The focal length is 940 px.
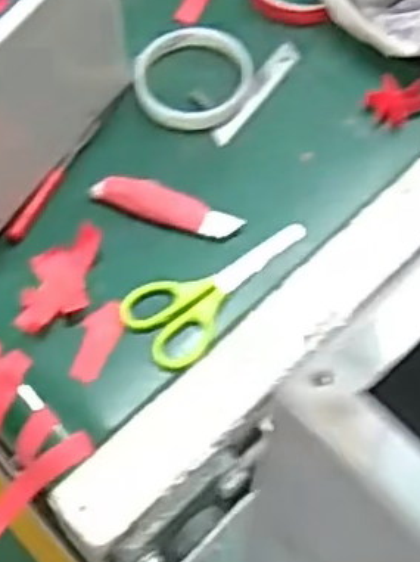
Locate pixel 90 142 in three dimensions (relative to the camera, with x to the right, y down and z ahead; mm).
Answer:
(-86, -100, 666)

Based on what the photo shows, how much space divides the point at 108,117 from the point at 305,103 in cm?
14.4

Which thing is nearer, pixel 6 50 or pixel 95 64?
pixel 6 50

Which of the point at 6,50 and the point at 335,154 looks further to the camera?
the point at 335,154

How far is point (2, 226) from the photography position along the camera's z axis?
62.2 centimetres

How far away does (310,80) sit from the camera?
0.69 m

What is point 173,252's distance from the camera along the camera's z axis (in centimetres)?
62.2

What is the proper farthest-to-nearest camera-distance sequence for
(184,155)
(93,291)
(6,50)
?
(184,155), (93,291), (6,50)

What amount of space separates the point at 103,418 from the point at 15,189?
6.56 inches

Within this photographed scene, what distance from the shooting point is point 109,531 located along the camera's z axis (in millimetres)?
531

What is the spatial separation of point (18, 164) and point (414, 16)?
29.9 centimetres

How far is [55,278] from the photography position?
0.60 meters

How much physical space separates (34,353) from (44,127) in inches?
6.06

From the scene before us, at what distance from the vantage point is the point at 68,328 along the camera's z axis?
59.3cm

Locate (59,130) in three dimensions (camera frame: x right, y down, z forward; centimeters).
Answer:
(-10.4, -10.4, 63.8)

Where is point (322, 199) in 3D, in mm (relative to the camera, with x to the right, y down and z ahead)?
(76, -55, 639)

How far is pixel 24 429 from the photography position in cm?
58.3

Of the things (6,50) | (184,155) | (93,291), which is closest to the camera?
(6,50)

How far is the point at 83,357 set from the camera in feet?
1.92

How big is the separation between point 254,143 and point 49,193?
0.15 metres

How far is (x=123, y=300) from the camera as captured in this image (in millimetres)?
600

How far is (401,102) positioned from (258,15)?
0.446ft

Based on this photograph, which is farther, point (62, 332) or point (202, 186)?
point (202, 186)
